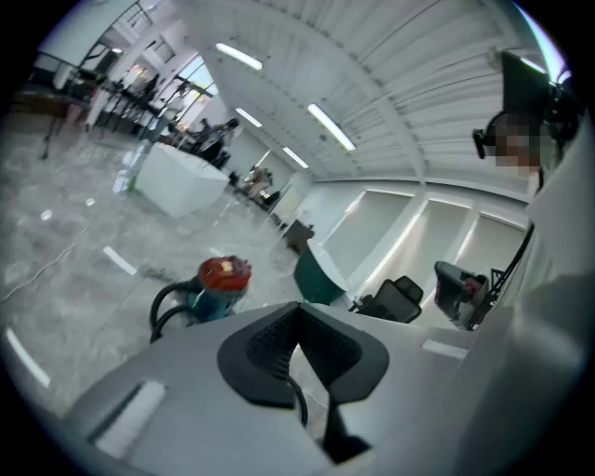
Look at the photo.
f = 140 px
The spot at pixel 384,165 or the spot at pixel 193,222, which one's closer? The spot at pixel 193,222
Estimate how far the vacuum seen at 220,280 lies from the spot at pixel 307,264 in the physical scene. 1.76 metres
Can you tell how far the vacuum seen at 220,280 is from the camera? 0.67 metres
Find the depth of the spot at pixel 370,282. 2.18 metres
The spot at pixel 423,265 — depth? 1.60 metres
